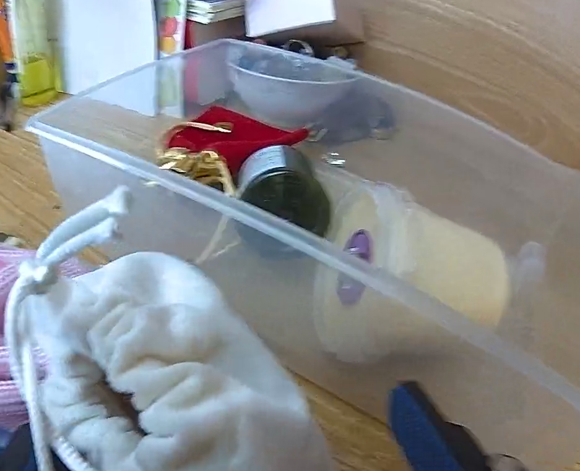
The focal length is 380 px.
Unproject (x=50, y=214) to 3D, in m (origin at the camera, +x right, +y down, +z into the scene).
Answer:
(-0.144, -0.016, 0.201)

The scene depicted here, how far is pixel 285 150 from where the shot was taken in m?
0.179

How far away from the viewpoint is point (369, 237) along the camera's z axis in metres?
0.130

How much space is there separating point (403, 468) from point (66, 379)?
5.06 inches

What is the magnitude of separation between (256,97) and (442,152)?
135 mm

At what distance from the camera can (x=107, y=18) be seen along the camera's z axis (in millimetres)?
258

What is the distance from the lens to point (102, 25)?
26.5 cm

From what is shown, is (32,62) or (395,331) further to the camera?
(32,62)

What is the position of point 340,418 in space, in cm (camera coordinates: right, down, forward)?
(2.2, 7.3, 14.2)

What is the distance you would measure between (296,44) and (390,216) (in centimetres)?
20.3

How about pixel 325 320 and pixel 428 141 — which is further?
pixel 428 141

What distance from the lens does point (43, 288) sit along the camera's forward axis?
0.229 feet

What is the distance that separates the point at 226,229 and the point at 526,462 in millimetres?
137

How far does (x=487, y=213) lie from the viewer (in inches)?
8.90

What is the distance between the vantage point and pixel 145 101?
0.202m

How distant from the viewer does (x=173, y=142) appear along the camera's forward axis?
22.0cm

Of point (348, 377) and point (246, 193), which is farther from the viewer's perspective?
point (246, 193)

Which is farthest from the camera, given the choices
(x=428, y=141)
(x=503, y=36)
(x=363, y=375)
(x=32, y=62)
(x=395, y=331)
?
(x=32, y=62)

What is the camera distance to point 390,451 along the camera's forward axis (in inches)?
5.25

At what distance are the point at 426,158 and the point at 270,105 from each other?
0.116 metres

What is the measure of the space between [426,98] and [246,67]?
0.417 ft

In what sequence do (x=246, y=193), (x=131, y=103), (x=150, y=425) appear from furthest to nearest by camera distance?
(x=131, y=103) → (x=246, y=193) → (x=150, y=425)

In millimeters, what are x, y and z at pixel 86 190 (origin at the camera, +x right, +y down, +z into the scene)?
(-86, -21, 148)
